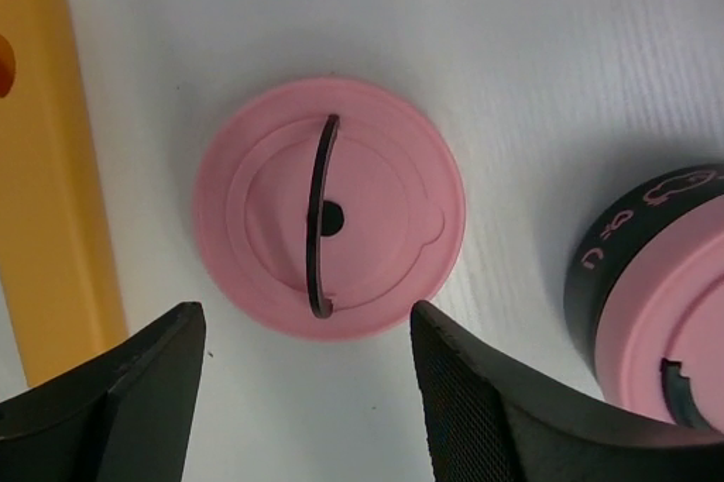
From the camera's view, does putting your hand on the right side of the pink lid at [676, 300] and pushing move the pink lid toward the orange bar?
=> yes
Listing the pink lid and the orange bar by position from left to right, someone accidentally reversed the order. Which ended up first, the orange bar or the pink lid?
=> the pink lid
